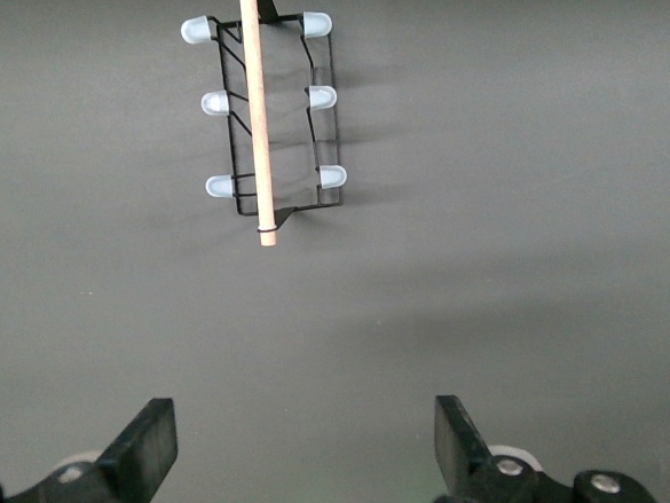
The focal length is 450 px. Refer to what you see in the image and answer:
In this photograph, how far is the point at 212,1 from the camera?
1.733ft

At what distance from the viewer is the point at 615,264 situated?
0.59 metres

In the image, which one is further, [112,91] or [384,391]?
[384,391]

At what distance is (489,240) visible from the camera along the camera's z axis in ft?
1.91

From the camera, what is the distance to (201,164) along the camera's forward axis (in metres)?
0.56

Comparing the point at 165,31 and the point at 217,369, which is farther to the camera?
the point at 217,369

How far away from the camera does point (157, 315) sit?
598 millimetres

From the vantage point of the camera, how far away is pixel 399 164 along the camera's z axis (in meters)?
0.56

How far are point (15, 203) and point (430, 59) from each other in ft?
1.83

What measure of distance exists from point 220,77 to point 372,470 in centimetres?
57.7

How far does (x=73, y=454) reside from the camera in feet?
2.08

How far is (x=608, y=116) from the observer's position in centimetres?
55.6

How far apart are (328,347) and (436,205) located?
0.24 m

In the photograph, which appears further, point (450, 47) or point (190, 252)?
point (190, 252)

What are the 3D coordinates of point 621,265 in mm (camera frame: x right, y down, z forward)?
(384, 18, 591)

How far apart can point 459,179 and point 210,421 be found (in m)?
0.48

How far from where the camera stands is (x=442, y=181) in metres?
0.57

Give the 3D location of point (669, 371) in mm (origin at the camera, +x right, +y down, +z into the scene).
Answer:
(473, 170, 620)

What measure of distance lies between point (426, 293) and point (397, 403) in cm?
16.5

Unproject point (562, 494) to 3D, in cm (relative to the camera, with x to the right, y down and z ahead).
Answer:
(5.2, 5.6, 10.0)

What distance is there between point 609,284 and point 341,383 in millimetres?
389
